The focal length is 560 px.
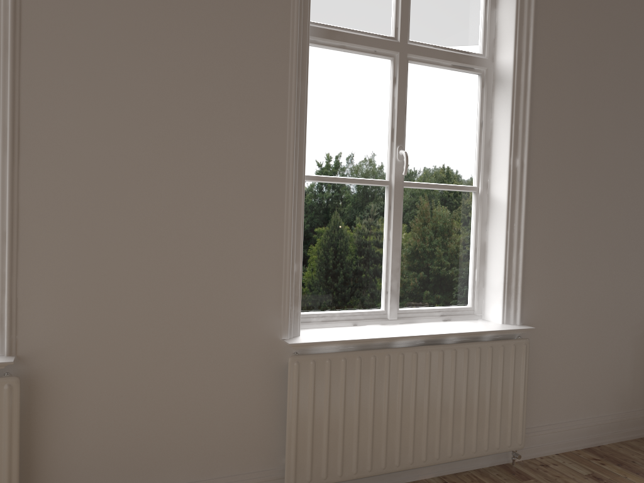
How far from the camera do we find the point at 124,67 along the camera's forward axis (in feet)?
6.32

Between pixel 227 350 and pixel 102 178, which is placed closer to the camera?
pixel 102 178

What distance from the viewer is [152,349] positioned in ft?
6.59

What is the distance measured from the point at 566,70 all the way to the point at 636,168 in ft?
2.32

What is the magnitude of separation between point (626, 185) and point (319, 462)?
7.04ft

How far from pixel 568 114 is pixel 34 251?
2464 mm

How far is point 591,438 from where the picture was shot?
2.93 m

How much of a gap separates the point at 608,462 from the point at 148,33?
2825mm

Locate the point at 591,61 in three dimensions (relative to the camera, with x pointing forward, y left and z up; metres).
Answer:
(2.82, -1.36, 0.91)

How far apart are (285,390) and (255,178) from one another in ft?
2.78

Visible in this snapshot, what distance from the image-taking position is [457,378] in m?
2.48

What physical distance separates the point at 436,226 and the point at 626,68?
1.34 m

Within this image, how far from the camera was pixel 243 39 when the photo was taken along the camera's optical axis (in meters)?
2.09

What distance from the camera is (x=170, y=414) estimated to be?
6.71ft

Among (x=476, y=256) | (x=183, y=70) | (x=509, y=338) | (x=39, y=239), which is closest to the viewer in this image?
(x=39, y=239)

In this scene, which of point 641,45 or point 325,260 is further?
point 641,45

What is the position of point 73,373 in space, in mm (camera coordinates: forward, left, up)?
(1904, 849, -452)

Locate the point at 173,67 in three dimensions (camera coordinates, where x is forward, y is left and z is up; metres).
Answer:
(1.99, 0.53, 0.62)

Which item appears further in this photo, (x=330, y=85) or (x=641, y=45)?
(x=641, y=45)

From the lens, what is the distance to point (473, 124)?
2799mm

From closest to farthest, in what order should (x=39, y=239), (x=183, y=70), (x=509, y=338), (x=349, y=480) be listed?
1. (x=39, y=239)
2. (x=183, y=70)
3. (x=349, y=480)
4. (x=509, y=338)

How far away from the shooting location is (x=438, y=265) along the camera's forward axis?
2753 mm

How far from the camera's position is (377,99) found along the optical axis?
101 inches
